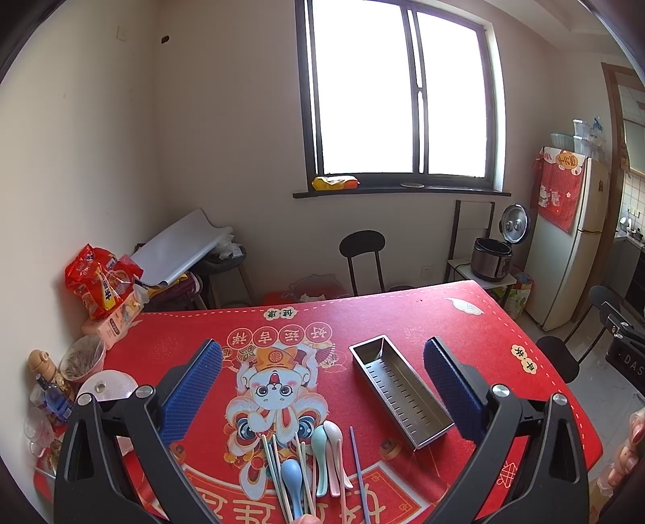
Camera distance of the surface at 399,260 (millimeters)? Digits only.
1574
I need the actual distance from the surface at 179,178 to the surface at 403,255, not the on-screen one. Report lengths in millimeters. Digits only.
1466
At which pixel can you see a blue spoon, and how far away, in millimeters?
291,478, 303 millimetres
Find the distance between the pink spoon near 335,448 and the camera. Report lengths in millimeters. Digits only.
353
